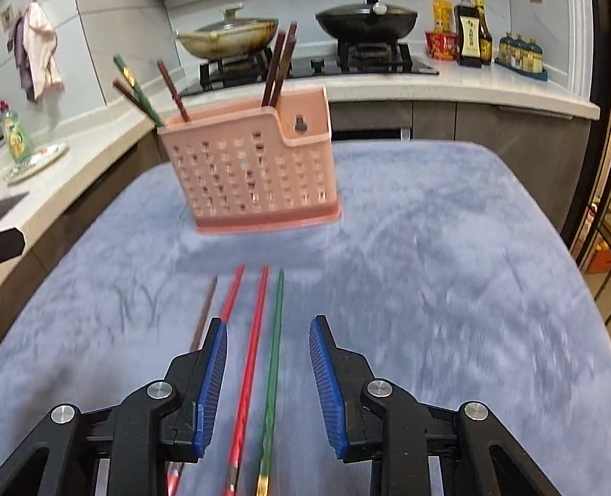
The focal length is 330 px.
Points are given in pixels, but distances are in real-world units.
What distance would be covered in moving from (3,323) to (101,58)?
0.758 m

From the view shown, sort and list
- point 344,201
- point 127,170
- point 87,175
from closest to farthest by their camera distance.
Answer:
point 344,201
point 87,175
point 127,170

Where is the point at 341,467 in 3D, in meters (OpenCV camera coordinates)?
(0.028, 0.143, 0.178)

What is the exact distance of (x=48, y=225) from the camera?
423 mm

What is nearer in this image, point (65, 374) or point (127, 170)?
point (65, 374)

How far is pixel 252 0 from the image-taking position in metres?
0.994

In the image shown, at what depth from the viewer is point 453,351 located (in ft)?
0.761

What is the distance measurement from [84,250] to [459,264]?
497 mm

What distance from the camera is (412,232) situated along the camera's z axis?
13.72 inches

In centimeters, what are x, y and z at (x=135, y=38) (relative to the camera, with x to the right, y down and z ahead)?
(-55.0, -71.7, 82.3)

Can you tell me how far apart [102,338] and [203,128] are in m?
0.243

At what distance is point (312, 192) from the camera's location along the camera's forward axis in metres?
0.361

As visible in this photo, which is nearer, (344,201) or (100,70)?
(344,201)

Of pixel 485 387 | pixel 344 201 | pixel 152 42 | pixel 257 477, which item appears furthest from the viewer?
pixel 152 42

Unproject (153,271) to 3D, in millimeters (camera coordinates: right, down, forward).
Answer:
(-178, 28, 354)

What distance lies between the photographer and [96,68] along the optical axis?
0.665 m

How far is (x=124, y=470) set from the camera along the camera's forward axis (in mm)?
46

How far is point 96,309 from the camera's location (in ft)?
1.023

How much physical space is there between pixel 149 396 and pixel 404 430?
0.063m

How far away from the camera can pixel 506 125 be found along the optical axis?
712 millimetres

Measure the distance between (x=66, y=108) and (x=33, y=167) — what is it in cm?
28.0

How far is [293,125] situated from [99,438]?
0.362m

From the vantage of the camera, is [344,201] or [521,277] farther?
[344,201]
